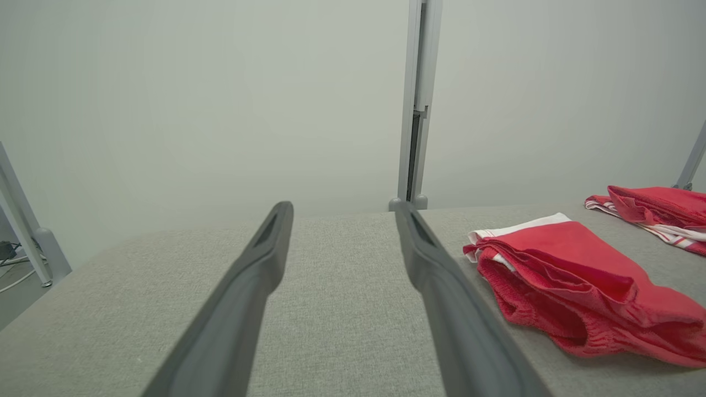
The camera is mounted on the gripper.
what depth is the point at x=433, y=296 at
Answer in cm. ~7.2 centimetres
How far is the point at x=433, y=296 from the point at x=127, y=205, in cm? ~95.1 centimetres
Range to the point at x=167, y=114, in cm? ~66.6 centimetres
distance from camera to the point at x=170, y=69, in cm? ~62.5 centimetres
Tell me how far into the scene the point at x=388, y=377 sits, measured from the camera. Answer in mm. ~209 millimetres
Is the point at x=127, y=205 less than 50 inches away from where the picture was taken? Yes
